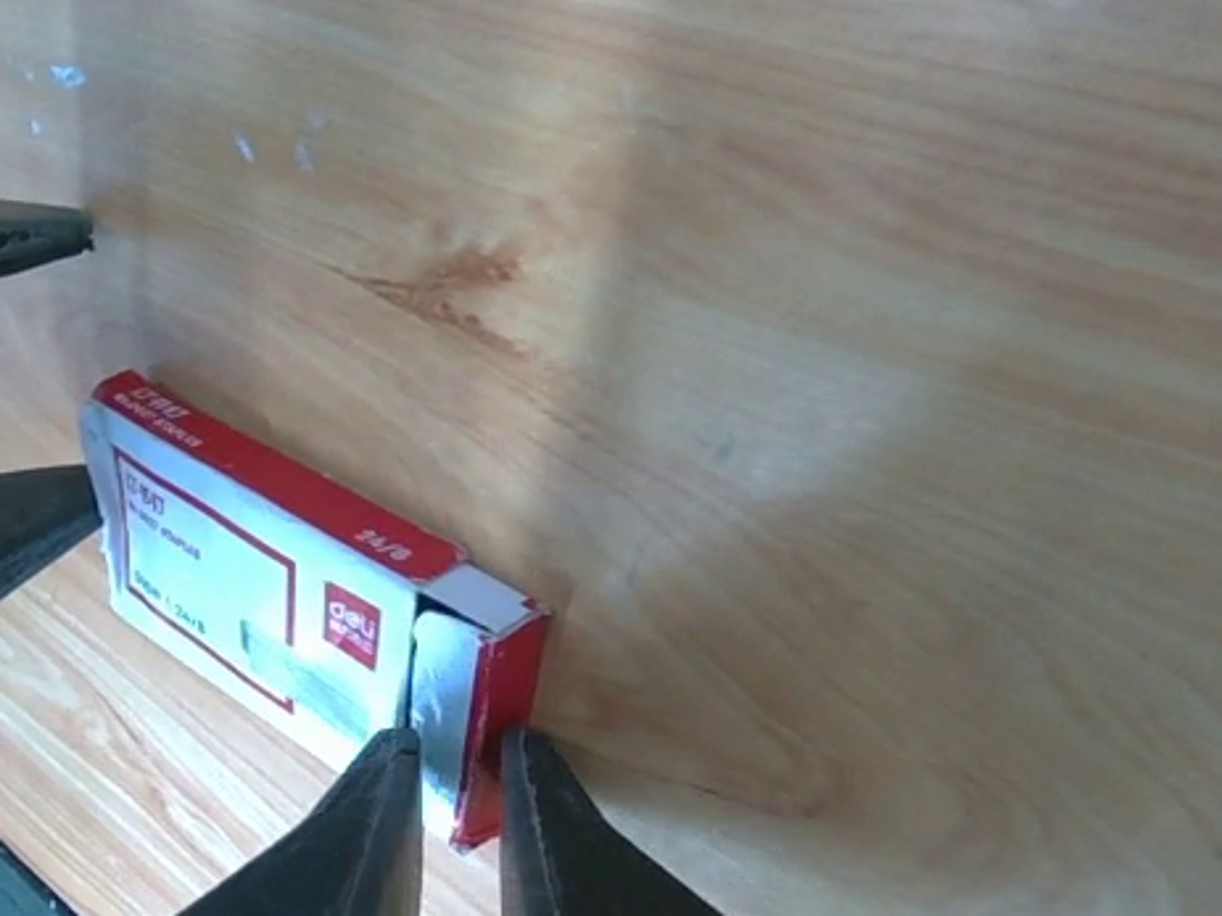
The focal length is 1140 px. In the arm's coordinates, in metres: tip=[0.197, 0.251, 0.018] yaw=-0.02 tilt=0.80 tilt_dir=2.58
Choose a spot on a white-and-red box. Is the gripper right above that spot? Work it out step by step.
White-and-red box: pixel (310, 597)
Going straight down, the gripper lands at: (453, 752)
Gap right in the picture ≈ -0.021 m
Gap up in the picture ≈ 0.018 m
Picture right, in the arm's axes = (cos(yaw), sin(yaw)) = (cos(-0.02), sin(-0.02)) = (1.000, -0.020)
Picture up, in the arm's axes = (-sin(yaw), cos(yaw)) = (0.020, 1.000)
Move = gap right * picture right + gap up * picture up = -0.021 * (1.000, -0.020) + 0.018 * (0.020, 1.000) = (-0.021, 0.018) m
New position = tip + move = (0.197, 0.251) + (-0.021, 0.018) = (0.176, 0.269) m
Distance to move = sqrt((-0.021)^2 + 0.018^2) = 0.028 m
Lined up (within 0.02 m)? 0.028 >= 0.02, so no
